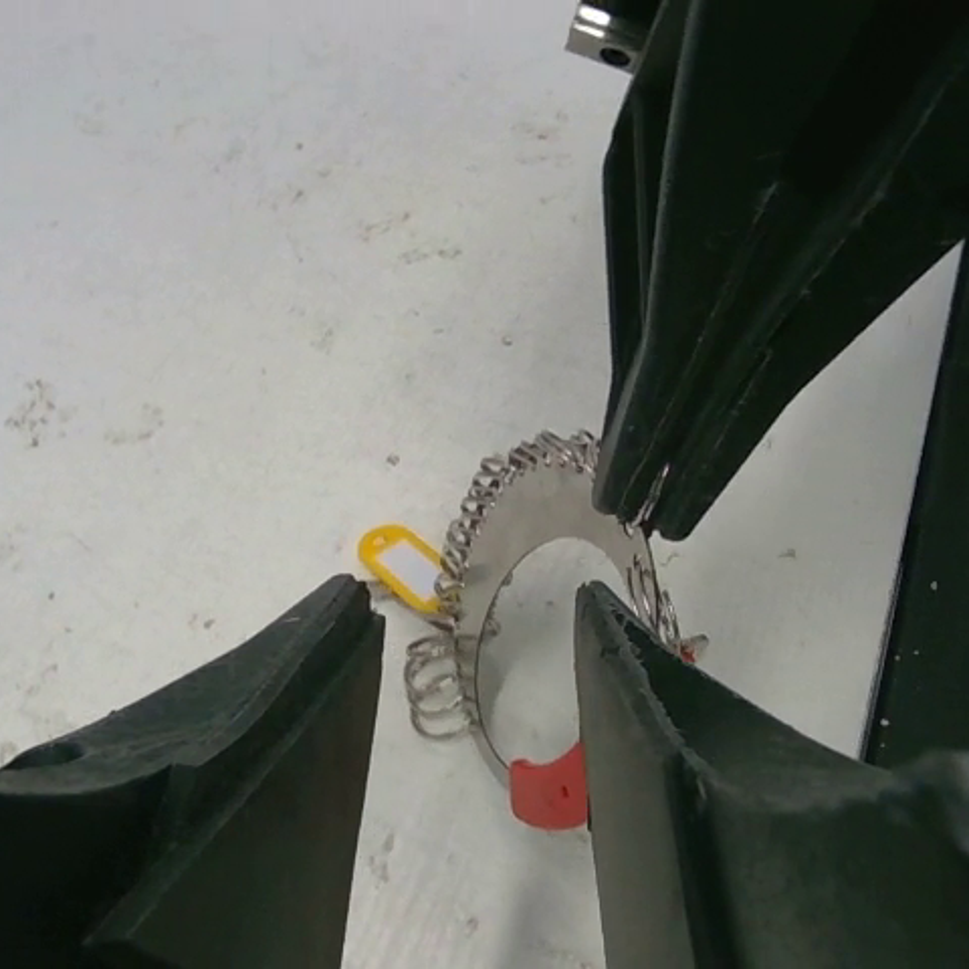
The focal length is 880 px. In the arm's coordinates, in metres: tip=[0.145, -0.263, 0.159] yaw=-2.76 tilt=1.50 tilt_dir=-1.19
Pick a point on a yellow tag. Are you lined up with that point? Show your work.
Yellow tag: pixel (394, 554)
Spot straight below the gripper: (497, 827)
Offset right in the picture: about -0.039 m
Offset up in the picture: about 0.098 m
Picture right, in the arm's axes = (cos(yaw), sin(yaw)) = (cos(-2.76), sin(-2.76)) = (-0.928, -0.372)
Picture up, in the arm's axes = (-sin(yaw), cos(yaw)) = (0.372, -0.928)
Move = offset right * picture right + offset up * picture up = -0.039 * (-0.928, -0.372) + 0.098 * (0.372, -0.928) = (0.073, -0.076) m
Target = tip + move = (0.145, -0.263) + (0.073, -0.076) = (0.218, -0.339) m
Length of the move = sqrt(0.073^2 + (-0.076)^2) = 0.105 m
Lined up (within 0.02 m)? 0.105 >= 0.02, so no
